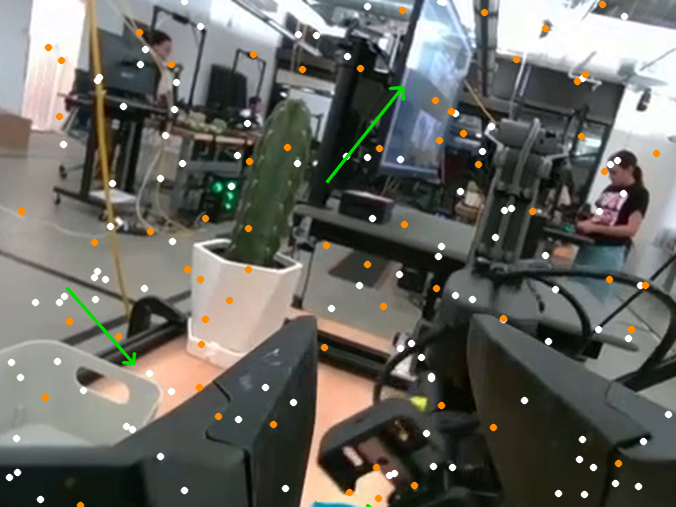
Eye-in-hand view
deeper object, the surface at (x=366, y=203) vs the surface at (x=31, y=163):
surface at (x=31, y=163)
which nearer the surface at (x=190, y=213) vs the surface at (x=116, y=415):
surface at (x=116, y=415)
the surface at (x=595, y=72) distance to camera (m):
4.7
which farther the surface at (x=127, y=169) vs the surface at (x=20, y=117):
surface at (x=20, y=117)
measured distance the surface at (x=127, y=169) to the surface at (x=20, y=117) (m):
1.7
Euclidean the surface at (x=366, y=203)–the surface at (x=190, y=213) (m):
4.0
